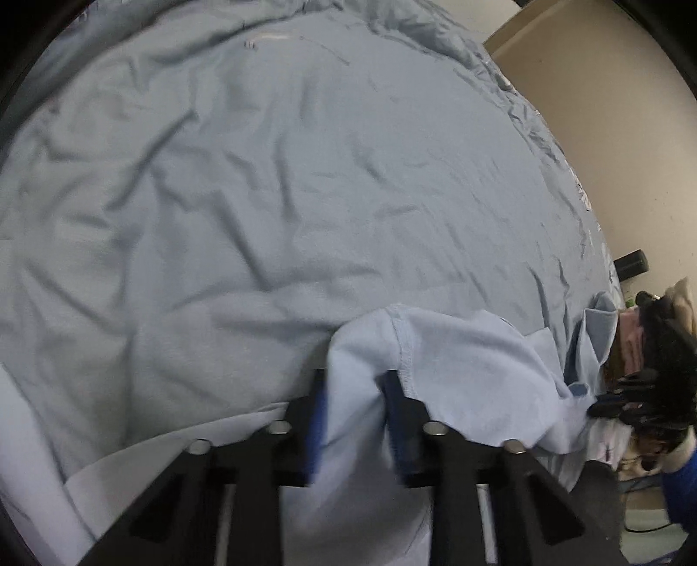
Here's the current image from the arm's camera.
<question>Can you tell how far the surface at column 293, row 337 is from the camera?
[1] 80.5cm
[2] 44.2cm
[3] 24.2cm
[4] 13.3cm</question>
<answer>[4] 13.3cm</answer>
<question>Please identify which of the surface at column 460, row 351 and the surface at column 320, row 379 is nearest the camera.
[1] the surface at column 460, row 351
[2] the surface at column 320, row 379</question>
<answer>[2] the surface at column 320, row 379</answer>
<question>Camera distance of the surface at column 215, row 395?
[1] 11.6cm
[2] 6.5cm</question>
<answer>[1] 11.6cm</answer>
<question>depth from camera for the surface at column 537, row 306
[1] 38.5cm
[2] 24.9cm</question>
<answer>[2] 24.9cm</answer>
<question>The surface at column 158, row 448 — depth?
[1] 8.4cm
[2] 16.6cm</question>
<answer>[1] 8.4cm</answer>
